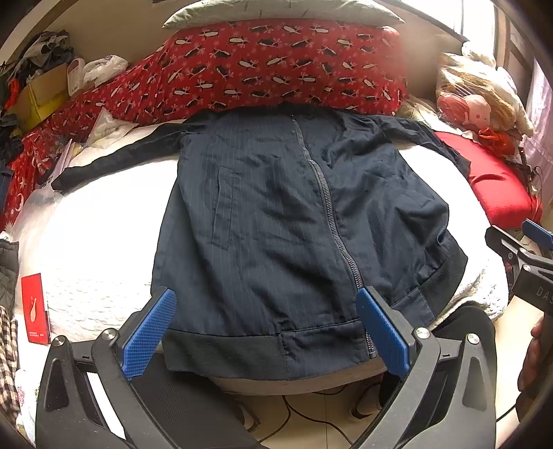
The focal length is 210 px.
Input: I want to know how far the white bed at (86, 242) is from the camera. Round it.
Output: 27 cm.
Input: Point to the navy jacket, then give the depth in centimeters.
Output: (277, 225), 26 cm
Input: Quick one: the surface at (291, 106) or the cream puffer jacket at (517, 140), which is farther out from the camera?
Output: I'd need a view that shows the cream puffer jacket, and this one doesn't.
